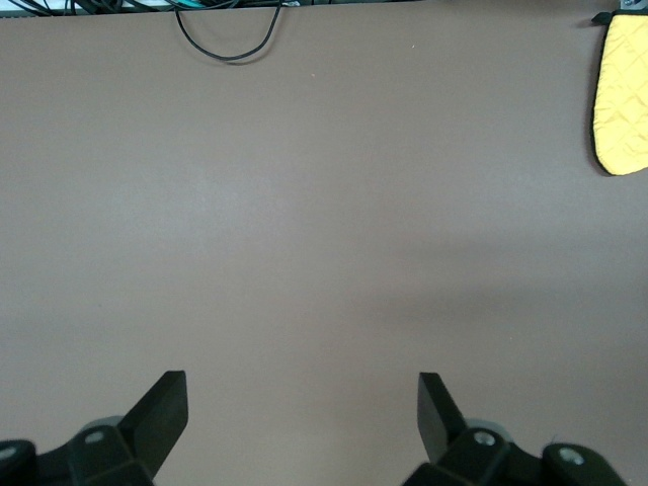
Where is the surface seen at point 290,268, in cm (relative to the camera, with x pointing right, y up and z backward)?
(-5.7, -3.3, -60.7)

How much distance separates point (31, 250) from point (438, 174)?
64.4 cm

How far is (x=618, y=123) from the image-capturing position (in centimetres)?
57.4

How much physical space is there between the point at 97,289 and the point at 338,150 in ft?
1.425

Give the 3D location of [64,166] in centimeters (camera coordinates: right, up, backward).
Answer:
(-40.7, 12.5, -60.1)

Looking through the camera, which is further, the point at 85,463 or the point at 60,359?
the point at 60,359

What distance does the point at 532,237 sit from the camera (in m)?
0.600

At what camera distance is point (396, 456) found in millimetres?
624

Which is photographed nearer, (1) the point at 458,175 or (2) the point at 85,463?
(2) the point at 85,463

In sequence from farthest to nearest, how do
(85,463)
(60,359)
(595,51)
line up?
(60,359) > (595,51) > (85,463)

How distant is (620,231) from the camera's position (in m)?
0.598

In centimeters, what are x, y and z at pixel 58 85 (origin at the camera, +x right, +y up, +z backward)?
(-41.1, 24.7, -59.4)

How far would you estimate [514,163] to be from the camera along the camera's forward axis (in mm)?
593

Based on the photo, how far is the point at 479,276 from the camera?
0.604 meters

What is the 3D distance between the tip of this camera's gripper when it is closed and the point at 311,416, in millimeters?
502

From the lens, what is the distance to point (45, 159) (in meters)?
0.601

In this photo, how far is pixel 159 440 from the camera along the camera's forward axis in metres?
0.127

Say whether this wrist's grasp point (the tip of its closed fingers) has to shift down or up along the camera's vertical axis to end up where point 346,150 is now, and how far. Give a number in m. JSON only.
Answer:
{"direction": "up", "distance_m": 0.209}

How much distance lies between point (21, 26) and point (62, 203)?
0.268 m

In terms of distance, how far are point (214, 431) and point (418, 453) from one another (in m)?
0.329

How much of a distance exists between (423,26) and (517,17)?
0.140 m

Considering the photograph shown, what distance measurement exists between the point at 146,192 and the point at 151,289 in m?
0.150

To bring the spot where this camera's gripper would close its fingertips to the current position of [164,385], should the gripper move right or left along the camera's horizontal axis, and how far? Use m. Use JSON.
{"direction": "left", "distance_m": 0.047}

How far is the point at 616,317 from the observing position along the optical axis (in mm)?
606

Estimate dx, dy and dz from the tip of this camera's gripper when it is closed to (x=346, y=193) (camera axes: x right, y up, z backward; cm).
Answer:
(4.0, 14.4, -43.4)

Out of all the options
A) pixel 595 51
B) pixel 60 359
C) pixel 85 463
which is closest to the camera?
pixel 85 463

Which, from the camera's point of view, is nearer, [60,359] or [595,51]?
[595,51]
